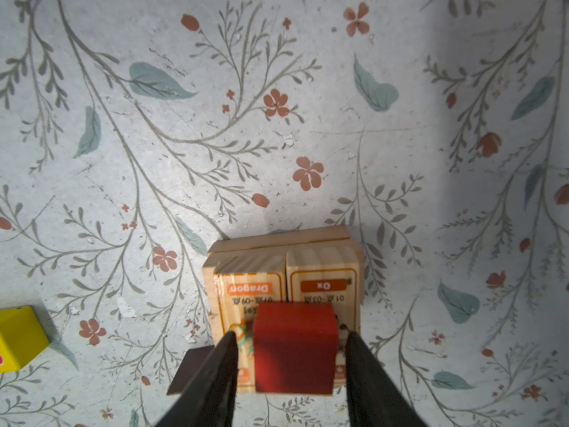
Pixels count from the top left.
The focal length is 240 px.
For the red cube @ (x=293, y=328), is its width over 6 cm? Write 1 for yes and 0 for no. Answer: 0
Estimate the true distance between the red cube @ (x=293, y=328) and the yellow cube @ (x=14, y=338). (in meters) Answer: It's about 0.176 m.
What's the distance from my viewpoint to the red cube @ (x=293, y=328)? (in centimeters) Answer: Roughly 8.6 cm.
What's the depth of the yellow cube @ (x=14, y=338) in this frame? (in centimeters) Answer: Looks like 14.0 cm.
